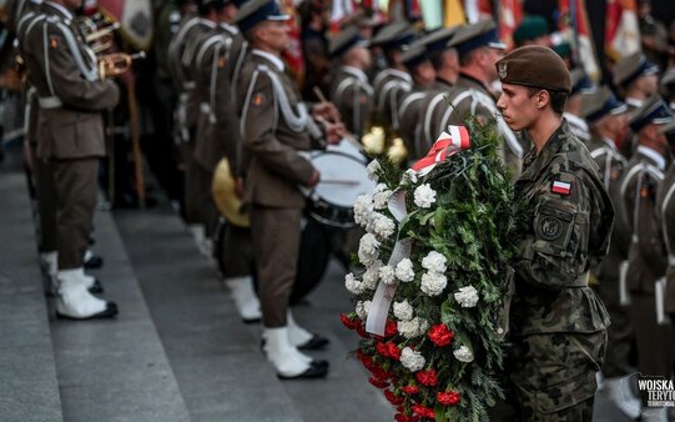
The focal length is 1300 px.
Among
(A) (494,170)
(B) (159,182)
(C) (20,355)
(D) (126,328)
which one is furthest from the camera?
(B) (159,182)

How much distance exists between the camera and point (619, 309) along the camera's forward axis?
8.90 m

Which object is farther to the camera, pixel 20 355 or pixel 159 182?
pixel 159 182

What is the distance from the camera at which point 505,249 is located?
4621mm

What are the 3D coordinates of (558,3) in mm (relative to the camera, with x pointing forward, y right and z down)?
(20439, 3473, -3267)

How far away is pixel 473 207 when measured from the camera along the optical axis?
4.52 m

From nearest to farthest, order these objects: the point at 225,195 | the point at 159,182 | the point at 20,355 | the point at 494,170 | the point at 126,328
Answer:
1. the point at 494,170
2. the point at 20,355
3. the point at 126,328
4. the point at 225,195
5. the point at 159,182

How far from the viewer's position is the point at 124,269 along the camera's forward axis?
8.99 meters

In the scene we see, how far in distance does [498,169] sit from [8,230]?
16.9ft

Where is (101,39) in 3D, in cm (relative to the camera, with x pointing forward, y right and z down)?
(949, -172, -125)

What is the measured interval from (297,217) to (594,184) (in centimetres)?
347

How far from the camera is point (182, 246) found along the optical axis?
36.6 ft

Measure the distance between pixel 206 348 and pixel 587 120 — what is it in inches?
124

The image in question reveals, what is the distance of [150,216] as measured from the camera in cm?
1217

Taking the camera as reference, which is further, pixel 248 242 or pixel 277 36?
pixel 248 242

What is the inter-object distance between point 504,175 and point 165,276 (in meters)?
5.83

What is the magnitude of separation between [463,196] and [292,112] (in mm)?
3416

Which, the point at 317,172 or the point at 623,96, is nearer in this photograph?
the point at 317,172

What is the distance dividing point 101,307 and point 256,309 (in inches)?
65.0

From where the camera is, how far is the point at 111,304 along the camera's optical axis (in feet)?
25.7

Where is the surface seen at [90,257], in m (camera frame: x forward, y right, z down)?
(9.14, -1.73, 0.33)

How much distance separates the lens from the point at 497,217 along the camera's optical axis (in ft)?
15.1

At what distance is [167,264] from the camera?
1055 centimetres
